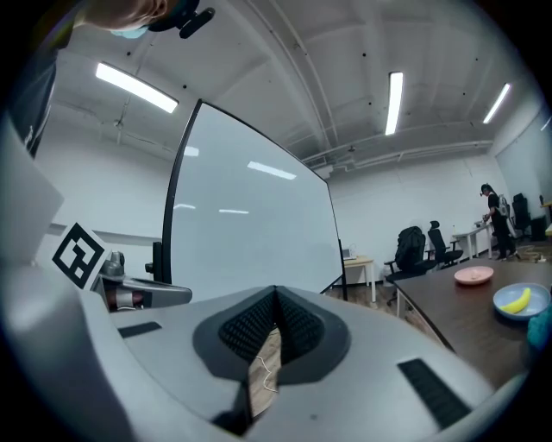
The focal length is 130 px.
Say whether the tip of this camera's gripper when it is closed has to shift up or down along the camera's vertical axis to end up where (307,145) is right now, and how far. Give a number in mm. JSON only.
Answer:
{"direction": "up", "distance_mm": 1980}

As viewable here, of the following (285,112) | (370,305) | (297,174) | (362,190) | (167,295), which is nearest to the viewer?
(167,295)

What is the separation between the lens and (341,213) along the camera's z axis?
321.7cm

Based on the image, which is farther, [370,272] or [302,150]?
[302,150]

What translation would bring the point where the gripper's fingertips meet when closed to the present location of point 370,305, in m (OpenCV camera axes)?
(1.588, 1.394, 1.607)

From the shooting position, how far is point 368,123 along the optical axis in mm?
2349

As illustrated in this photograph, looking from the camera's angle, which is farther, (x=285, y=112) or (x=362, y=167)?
(x=362, y=167)

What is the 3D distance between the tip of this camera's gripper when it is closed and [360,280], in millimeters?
3608

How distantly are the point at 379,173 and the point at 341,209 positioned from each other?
55.77 inches

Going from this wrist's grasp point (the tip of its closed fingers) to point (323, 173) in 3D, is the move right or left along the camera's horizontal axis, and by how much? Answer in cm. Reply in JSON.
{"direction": "right", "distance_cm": 120.3}

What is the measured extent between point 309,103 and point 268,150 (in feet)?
6.991

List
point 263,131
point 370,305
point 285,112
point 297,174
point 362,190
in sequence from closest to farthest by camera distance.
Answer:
point 297,174 < point 370,305 < point 285,112 < point 263,131 < point 362,190

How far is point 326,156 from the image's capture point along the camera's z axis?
2920 mm

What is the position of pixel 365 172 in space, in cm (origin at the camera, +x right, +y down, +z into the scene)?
(234.8, -130.3, 300.2)

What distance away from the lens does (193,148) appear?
0.348 m

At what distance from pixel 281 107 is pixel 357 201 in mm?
2782

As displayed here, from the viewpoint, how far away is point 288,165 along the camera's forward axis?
0.750m

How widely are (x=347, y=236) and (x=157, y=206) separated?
14.218 feet

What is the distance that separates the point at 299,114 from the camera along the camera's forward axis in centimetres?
216.2

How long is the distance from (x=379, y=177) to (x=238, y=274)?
3.890 metres

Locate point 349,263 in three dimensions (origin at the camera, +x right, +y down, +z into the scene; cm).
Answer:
(133.6, 80.3, 218.0)

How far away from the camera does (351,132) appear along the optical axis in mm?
2655

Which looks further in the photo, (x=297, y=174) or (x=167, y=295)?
(x=297, y=174)

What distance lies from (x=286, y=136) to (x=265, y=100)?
99.6 centimetres

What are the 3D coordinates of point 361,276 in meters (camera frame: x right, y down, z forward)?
(2.058, 1.377, 2.729)

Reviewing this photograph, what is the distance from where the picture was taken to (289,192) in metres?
0.695

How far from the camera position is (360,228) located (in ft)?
9.569
